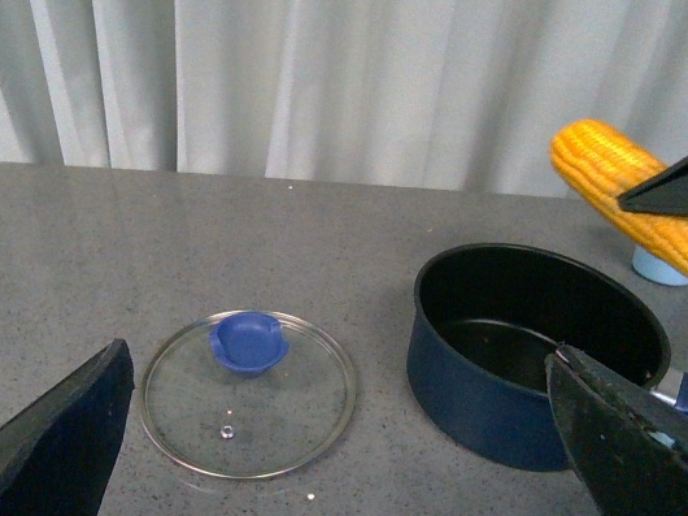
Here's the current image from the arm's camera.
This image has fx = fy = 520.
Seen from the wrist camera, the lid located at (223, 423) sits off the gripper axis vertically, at 229 mm down.
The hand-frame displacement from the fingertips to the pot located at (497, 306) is 181 mm right, 206 mm down and 302 mm forward.
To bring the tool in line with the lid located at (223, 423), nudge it left.
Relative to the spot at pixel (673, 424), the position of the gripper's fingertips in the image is higher.
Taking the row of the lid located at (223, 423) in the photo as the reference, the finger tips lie above it.
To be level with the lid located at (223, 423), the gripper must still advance 189 mm.
